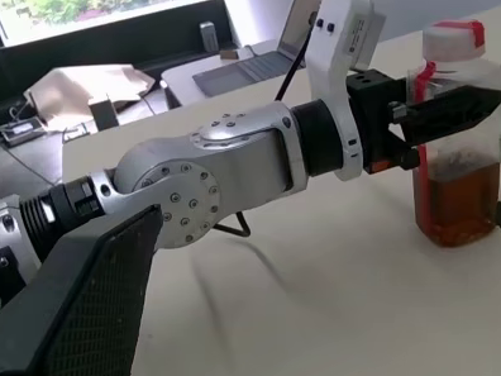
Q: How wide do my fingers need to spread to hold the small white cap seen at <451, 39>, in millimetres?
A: Something like 38 mm.
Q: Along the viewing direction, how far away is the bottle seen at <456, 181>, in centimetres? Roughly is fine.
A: Depth: 35 cm.
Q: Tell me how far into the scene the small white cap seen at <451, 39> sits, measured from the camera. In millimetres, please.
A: Maybe 316 mm.
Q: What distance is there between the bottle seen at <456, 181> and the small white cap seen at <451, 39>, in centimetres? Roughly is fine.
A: Straight line: 10 cm.
